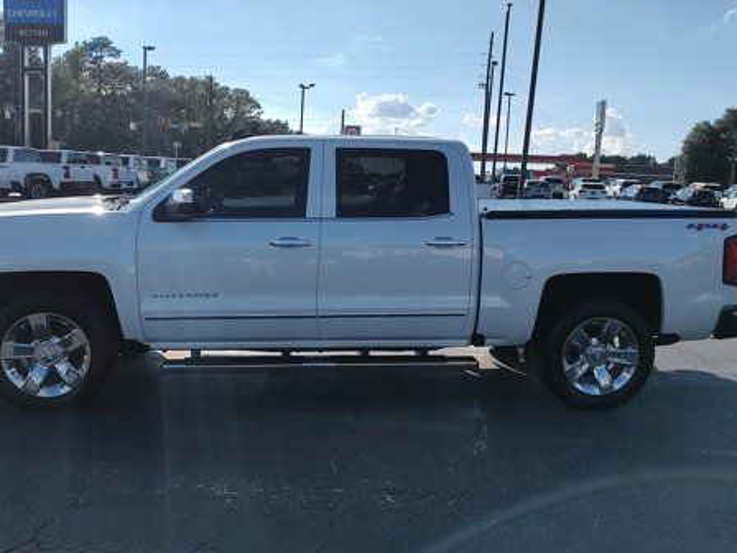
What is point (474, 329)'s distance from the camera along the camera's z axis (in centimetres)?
561

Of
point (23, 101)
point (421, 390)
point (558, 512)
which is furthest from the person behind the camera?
point (23, 101)

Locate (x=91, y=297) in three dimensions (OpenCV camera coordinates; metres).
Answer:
(-1.99, 0.15, 5.43)

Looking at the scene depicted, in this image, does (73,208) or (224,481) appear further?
(73,208)

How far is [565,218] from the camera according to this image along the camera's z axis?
18.5 feet

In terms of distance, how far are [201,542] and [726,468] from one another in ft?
10.7

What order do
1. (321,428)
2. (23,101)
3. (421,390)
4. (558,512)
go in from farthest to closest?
(23,101) > (421,390) > (321,428) > (558,512)

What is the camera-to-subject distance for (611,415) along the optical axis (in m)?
5.75

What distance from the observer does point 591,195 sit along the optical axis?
1756 inches

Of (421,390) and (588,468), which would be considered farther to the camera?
(421,390)

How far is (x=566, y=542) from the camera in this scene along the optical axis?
3.78m

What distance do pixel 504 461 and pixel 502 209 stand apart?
1.94 metres

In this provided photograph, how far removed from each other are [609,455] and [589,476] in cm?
43

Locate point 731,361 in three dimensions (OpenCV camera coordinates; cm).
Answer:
(364, 85, 772)

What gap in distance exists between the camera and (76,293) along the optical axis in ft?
17.6

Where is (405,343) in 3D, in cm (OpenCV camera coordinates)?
(27, 49, 560)

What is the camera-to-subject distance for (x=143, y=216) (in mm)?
5278

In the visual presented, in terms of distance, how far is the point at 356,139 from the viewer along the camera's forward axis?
5.55m

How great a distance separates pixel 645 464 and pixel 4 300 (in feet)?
14.7

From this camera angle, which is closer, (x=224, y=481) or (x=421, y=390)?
(x=224, y=481)

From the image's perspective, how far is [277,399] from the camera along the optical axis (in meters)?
5.90

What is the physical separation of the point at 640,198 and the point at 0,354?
4201cm

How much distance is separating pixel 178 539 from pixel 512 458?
7.13 feet
